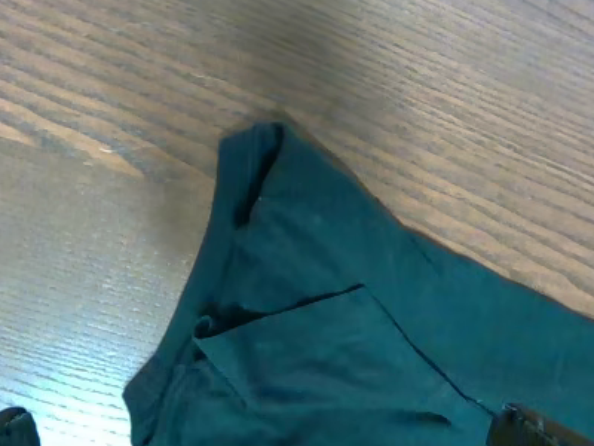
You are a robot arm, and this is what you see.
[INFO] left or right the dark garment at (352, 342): right
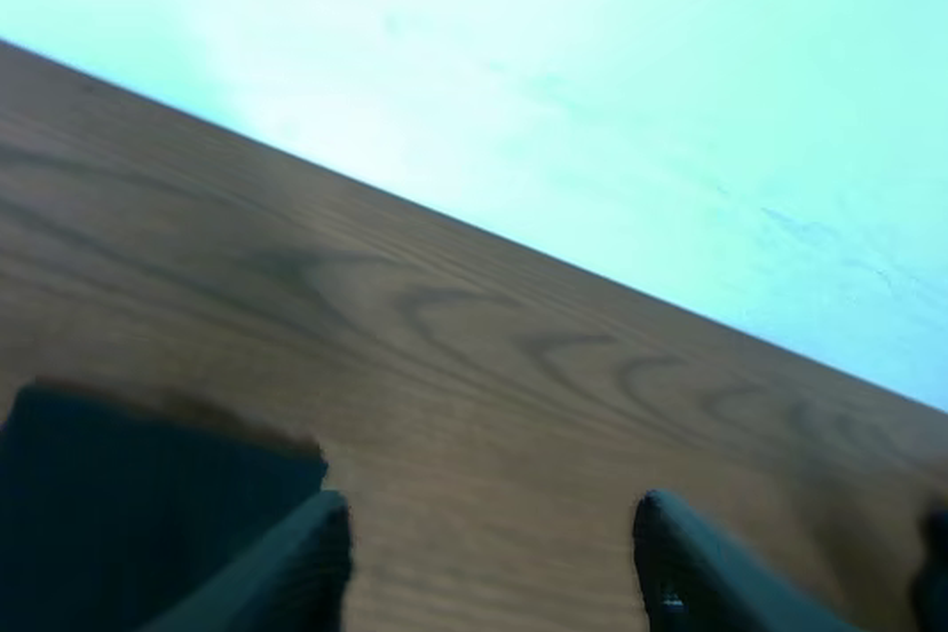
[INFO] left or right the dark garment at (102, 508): left
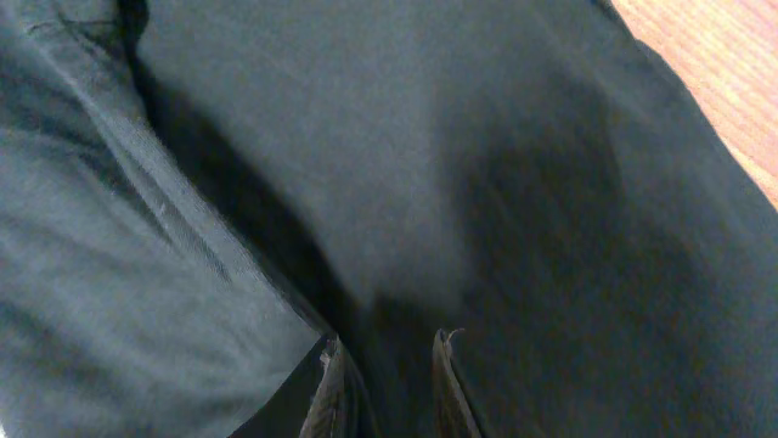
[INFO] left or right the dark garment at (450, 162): right
